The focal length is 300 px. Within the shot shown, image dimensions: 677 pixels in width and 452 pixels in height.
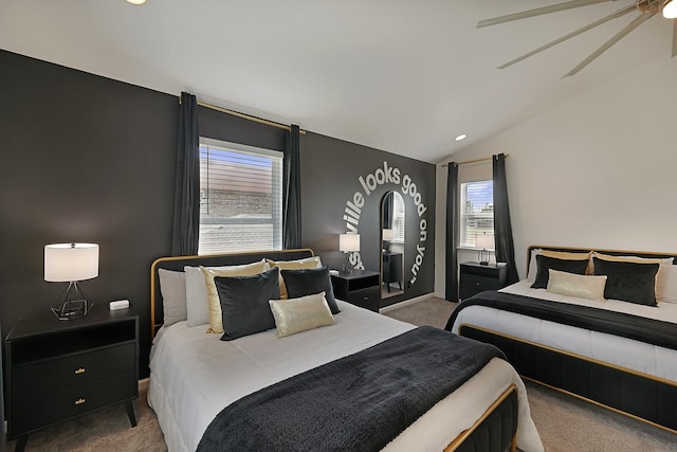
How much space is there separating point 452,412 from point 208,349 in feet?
4.55

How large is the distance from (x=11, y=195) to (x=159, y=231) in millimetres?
890

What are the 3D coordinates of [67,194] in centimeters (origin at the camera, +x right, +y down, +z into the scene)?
(-196, -23, 215)

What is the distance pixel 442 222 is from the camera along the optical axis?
5453 mm

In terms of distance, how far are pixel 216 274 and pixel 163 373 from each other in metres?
0.72

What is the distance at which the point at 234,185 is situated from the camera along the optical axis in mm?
3035

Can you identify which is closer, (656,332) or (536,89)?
(656,332)

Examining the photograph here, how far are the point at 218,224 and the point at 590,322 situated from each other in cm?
327

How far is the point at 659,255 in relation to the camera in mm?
3377

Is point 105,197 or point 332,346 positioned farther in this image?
point 105,197

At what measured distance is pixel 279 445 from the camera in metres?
1.04

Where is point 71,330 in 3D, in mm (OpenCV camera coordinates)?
(-1790, 702, 1999)

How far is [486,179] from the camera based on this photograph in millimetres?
4836

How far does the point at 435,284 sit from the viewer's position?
5523mm

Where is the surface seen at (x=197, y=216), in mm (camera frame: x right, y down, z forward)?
(-1262, -85, 2666)

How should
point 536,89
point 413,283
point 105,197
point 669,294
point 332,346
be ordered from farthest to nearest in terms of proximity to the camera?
point 413,283 → point 536,89 → point 669,294 → point 105,197 → point 332,346

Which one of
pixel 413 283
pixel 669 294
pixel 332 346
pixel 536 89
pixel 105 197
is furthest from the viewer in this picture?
pixel 413 283

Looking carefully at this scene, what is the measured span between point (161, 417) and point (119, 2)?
8.33ft

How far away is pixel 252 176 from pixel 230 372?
208 centimetres

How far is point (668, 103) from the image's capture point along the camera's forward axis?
3.39 metres

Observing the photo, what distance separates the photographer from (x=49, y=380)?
1.78m

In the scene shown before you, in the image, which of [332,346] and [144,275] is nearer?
[332,346]

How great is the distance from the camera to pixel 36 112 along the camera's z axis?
6.72ft
